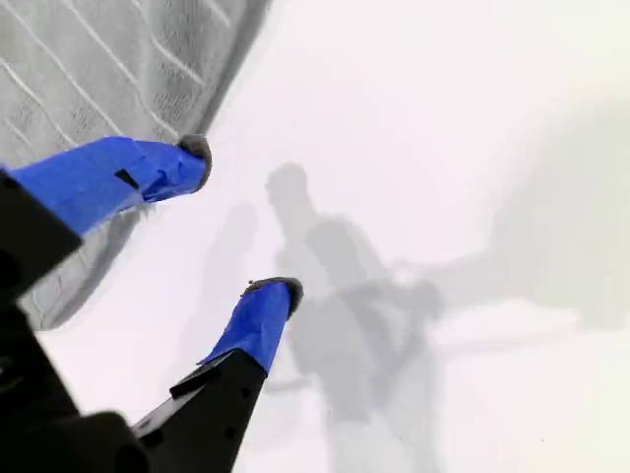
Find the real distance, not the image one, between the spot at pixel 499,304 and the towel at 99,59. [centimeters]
Estimated: 21.0 centimeters.

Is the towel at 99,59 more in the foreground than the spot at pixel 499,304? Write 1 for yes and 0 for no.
0

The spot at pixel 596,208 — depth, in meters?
Maybe 0.149 meters.

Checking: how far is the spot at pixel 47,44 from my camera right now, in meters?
Approximately 0.222 meters.

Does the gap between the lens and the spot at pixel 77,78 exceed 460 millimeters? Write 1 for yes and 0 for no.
0

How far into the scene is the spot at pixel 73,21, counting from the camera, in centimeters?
Estimated at 21.0 centimeters.

